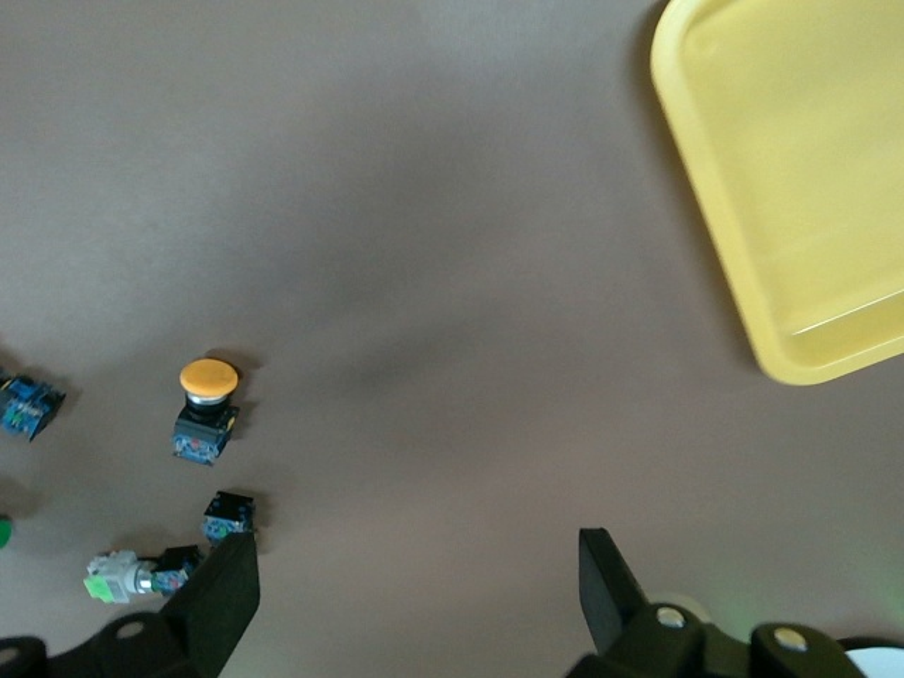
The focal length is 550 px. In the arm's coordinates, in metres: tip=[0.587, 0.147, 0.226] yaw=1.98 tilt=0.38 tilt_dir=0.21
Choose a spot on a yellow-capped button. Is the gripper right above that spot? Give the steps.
Yellow-capped button: at (208, 377)
Going straight down, the gripper lands at: (461, 269)
Error right in the image ≈ -0.181 m
Error up in the image ≈ -0.075 m
Image right, in the arm's axes = (cos(yaw), sin(yaw)) = (cos(1.98), sin(1.98)) = (-0.398, 0.917)
Image up, in the arm's axes = (-sin(yaw), cos(yaw)) = (-0.917, -0.398)
Move = error right · image right + error up · image up = -0.181 · (-0.398, 0.917) + (-0.075) · (-0.917, -0.398) = (0.141, -0.136) m
New position = tip + move = (0.587, 0.147) + (0.141, -0.136) = (0.728, 0.011) m
Length of the move = √(0.141² + (-0.136)²) = 0.196 m
Lined up (within 0.02 m)? 0.196 ≥ 0.02, so no
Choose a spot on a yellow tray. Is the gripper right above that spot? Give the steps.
Yellow tray: at (780, 91)
Going straight down, the gripper lands at: (461, 269)
Error right in the image ≈ 0.181 m
Error up in the image ≈ 0.108 m
Image right, in the arm's axes = (cos(yaw), sin(yaw)) = (cos(1.98), sin(1.98)) = (-0.398, 0.917)
Image up, in the arm's axes = (-sin(yaw), cos(yaw)) = (-0.917, -0.398)
Move = error right · image right + error up · image up = 0.181 · (-0.398, 0.917) + 0.108 · (-0.917, -0.398) = (-0.171, 0.123) m
New position = tip + move = (0.587, 0.147) + (-0.171, 0.123) = (0.416, 0.270) m
Length of the move = √((-0.171)² + 0.123²) = 0.211 m
Lined up (within 0.02 m)? 0.211 ≥ 0.02, so no
